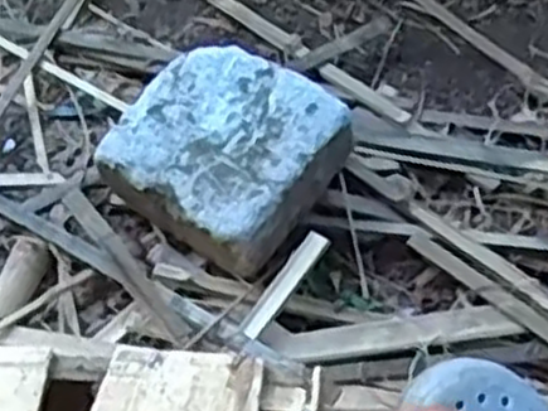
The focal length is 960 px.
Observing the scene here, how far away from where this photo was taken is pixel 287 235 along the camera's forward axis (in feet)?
3.26

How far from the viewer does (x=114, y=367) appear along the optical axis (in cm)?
51.8

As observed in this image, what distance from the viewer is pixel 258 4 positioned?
3.983 ft

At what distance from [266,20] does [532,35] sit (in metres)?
0.33

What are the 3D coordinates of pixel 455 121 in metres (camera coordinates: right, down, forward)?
(0.202, -0.094, 1.077)

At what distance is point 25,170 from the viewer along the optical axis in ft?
3.46

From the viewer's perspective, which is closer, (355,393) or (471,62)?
(355,393)

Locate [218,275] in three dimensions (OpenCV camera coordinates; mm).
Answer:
(-55, 68, 946)

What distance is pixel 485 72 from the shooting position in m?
1.11

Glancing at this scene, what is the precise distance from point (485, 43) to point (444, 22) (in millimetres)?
64

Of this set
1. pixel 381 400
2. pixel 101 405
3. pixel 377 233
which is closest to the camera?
pixel 101 405

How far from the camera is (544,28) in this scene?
1.19 metres

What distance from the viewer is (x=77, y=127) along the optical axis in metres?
1.09

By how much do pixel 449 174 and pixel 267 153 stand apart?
213 mm

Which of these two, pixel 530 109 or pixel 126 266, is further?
pixel 530 109

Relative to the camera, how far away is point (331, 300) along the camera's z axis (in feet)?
3.05

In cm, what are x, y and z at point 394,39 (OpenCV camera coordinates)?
(14.6, -20.1, 116.2)

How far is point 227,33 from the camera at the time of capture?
1.19m

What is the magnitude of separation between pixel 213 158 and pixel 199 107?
0.208ft

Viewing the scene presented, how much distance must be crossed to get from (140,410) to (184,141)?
0.47 meters

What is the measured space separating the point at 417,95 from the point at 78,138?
390mm

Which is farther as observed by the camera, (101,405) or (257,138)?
(257,138)

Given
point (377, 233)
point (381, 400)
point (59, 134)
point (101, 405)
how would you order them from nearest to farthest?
point (101, 405)
point (381, 400)
point (377, 233)
point (59, 134)
